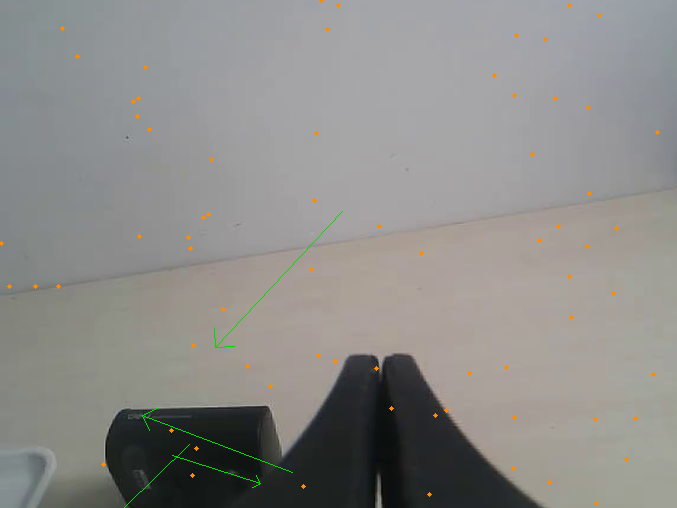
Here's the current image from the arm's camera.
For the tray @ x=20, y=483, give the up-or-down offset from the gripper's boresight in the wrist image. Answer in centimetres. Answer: Down: 23.1 cm
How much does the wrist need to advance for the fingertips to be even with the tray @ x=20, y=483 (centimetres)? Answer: 22.5 cm
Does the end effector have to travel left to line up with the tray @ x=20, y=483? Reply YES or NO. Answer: YES
